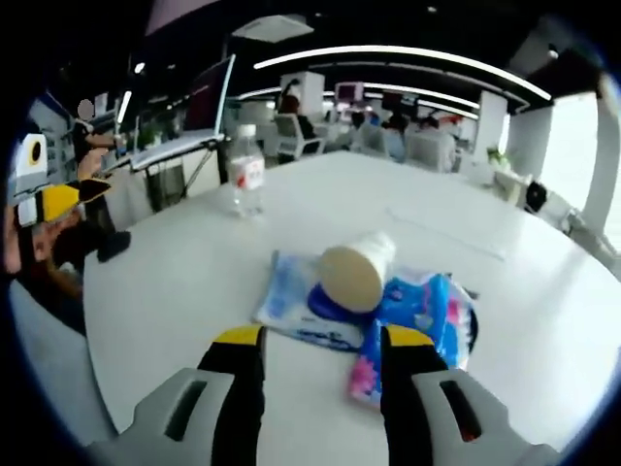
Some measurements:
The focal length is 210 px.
Input: Quick one: depth of pixel (479, 342) in millimeters? Roughly is fine.
Output: About 168 millimeters.
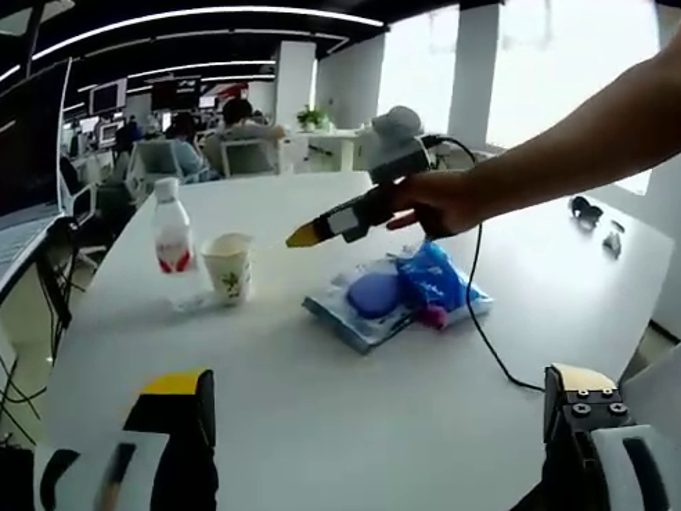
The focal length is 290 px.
Input: Quick one: depth of pixel (425, 155) in millimeters? Roughly is fine.
Output: About 269 millimeters.
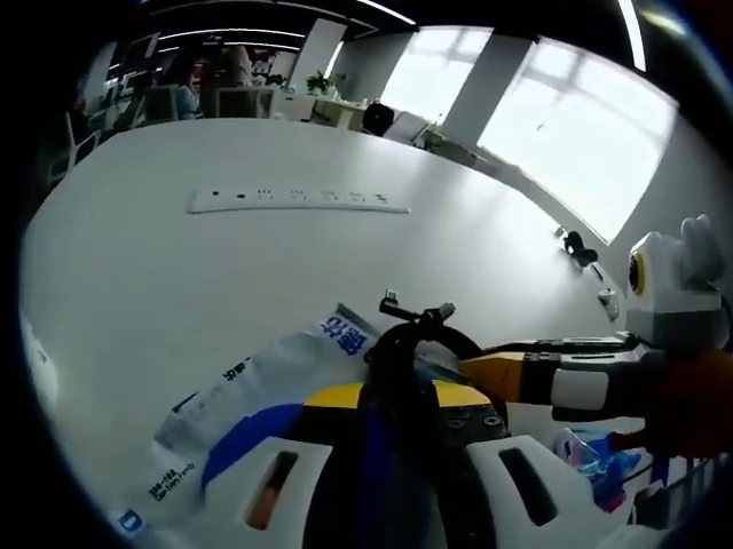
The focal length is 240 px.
Input: Quick one: depth of pixel (362, 84) in millimeters? Roughly is fine.
Output: About 3514 millimeters.
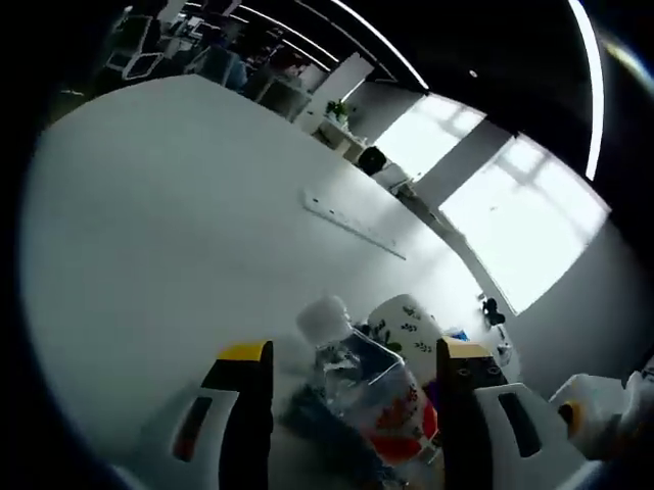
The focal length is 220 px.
Input: Quick one: depth of pixel (456, 200) in millimeters? Roughly is fine.
Output: About 2636 millimeters.
